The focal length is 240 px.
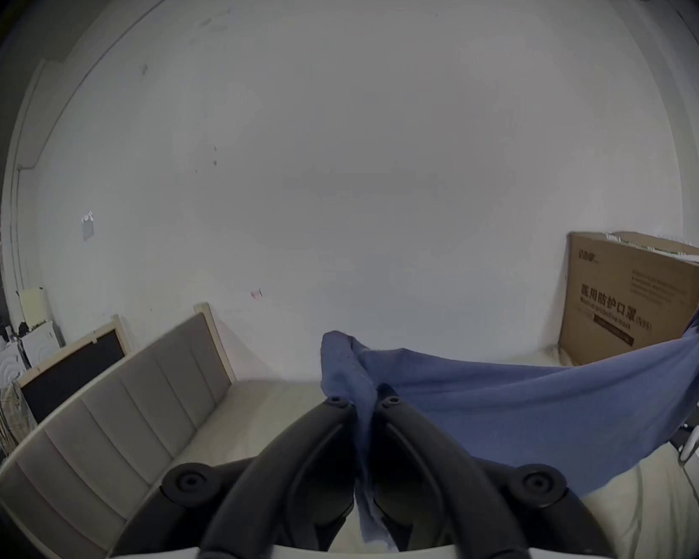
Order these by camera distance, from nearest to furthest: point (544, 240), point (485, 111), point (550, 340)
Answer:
point (485, 111), point (544, 240), point (550, 340)

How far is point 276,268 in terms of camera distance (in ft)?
2.838

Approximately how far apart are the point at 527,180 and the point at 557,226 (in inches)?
8.78

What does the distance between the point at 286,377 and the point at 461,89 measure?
1335mm

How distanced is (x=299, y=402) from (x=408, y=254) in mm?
662

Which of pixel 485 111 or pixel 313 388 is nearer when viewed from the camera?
pixel 485 111

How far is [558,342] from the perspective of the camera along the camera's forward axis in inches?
30.69

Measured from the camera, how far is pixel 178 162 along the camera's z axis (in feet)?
2.649

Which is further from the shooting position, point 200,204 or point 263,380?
point 263,380

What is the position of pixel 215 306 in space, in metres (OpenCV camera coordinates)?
(-0.585, 0.114, 0.945)

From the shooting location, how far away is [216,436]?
64.1cm

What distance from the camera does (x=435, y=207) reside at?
2.429ft

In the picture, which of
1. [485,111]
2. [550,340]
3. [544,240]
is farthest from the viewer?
[550,340]

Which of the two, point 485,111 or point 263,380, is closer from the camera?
point 485,111

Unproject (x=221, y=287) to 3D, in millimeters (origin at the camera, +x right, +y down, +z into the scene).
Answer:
(-531, 30, 917)

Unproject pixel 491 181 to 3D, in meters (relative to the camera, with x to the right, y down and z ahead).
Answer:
(0.481, -0.341, 0.688)

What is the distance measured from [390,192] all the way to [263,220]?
457 mm

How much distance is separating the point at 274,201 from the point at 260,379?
2.504 feet

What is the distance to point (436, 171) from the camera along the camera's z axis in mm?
709

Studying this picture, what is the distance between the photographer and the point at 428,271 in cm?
79.8

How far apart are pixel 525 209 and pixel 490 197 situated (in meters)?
0.153

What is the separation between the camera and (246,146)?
76.3 cm

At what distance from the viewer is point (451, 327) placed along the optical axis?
0.833 metres
